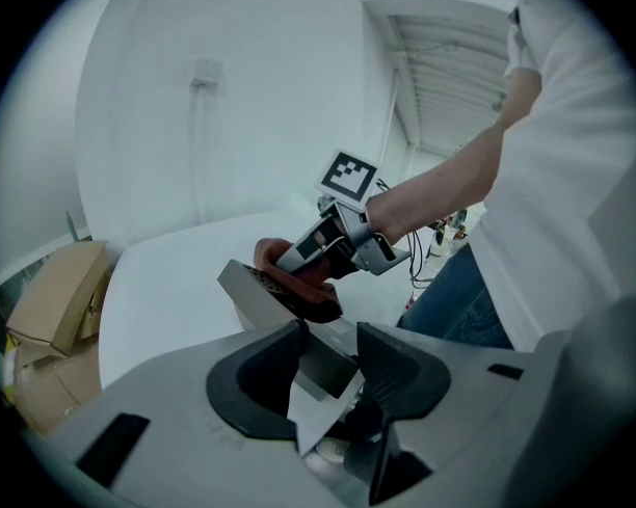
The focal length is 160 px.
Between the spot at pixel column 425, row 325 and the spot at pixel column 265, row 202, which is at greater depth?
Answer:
The spot at pixel column 265, row 202
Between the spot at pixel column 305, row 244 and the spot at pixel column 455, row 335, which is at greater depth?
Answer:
The spot at pixel column 305, row 244
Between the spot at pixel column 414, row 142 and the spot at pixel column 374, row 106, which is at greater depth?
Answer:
The spot at pixel column 414, row 142
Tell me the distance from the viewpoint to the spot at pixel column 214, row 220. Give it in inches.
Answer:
21 inches
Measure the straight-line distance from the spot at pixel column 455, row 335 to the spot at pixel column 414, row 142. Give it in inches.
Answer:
236 inches
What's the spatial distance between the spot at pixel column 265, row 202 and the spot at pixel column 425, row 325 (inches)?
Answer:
29 inches
